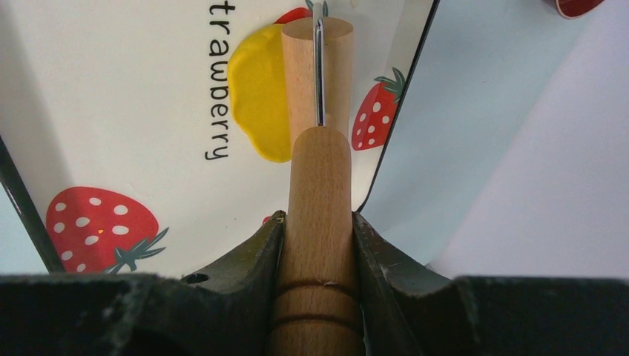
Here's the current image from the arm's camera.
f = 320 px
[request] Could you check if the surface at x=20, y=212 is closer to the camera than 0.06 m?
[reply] nope
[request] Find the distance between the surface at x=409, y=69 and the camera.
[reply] 0.269 m
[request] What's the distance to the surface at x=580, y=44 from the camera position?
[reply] 0.491 m
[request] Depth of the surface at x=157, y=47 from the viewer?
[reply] 0.155 m
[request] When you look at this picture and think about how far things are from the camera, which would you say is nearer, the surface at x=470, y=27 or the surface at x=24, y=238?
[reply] the surface at x=24, y=238
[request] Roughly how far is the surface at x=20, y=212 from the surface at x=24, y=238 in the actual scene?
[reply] 0.032 m
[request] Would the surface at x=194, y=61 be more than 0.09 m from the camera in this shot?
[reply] yep
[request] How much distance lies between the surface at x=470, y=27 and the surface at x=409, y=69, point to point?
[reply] 0.094 m
